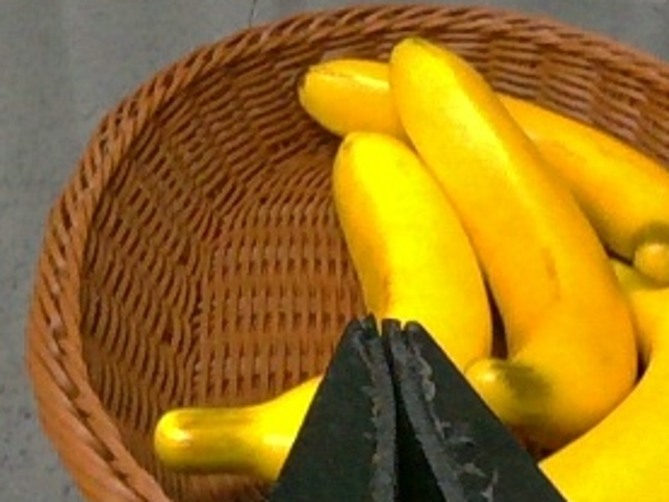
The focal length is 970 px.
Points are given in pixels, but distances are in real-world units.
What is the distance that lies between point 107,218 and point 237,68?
4.56 inches

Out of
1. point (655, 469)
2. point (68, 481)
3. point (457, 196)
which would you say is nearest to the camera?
point (655, 469)

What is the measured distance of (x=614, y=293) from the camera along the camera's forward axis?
0.324 meters

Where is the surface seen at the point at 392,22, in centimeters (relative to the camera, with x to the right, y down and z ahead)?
(2.6, -10.4, 43.4)

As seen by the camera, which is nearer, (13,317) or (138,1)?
(13,317)

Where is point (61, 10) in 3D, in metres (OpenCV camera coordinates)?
(-0.175, -0.153, 0.594)

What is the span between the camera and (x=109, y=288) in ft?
1.015

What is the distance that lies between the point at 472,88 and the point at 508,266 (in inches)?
2.99

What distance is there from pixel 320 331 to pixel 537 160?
9.9 centimetres

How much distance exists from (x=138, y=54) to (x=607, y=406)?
35.8cm

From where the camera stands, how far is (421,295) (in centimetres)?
31.8

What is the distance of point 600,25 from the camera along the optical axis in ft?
1.985

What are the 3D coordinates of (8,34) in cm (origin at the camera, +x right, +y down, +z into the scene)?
(-19.9, -13.1, 56.4)

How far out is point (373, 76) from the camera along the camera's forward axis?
411mm

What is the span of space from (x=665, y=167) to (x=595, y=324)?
0.119 meters

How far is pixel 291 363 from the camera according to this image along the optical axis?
0.336m

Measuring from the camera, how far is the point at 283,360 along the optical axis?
33.7 centimetres

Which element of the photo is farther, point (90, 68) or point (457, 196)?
point (90, 68)

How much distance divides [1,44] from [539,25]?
316mm

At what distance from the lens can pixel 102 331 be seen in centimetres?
29.5

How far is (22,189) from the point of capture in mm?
427

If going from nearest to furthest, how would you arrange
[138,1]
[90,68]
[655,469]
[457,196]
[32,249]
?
[655,469]
[457,196]
[32,249]
[90,68]
[138,1]

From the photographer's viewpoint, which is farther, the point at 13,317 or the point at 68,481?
the point at 13,317
